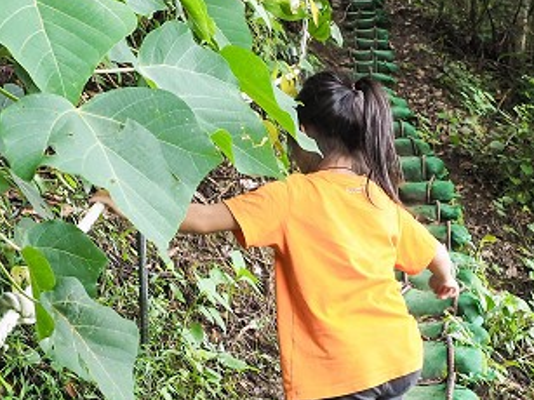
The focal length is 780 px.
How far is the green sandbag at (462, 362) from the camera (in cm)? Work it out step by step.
Edges: (423, 363), (487, 364)
Physical size ≈ 24.6 cm
Size in the image = √((487 - 423)² + (364 - 363)²) = 64 px
Distance from the camera = focal length · physical size / size in the image = 780 · 24.6 / 64 = 299.8 cm
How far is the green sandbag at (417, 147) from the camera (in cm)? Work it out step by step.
Edges: (394, 141), (435, 154)
Physical size ≈ 27.2 cm
Size in the image = √((435 - 394)² + (154 - 141)²) = 43 px
Distance from the camera = focal length · physical size / size in the image = 780 · 27.2 / 43 = 493.4 cm
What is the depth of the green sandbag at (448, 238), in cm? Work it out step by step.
Edges: (425, 224), (470, 245)
Physical size ≈ 26.0 cm
Size in the image = √((470 - 425)² + (245 - 224)²) = 50 px
Distance from the camera = focal length · physical size / size in the image = 780 · 26.0 / 50 = 405.6 cm
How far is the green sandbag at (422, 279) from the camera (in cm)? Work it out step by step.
Edges: (401, 275), (478, 268)
Physical size ≈ 36.5 cm
Size in the image = √((478 - 401)² + (275 - 268)²) = 77 px
Distance from the camera = focal length · physical size / size in the image = 780 · 36.5 / 77 = 369.7 cm
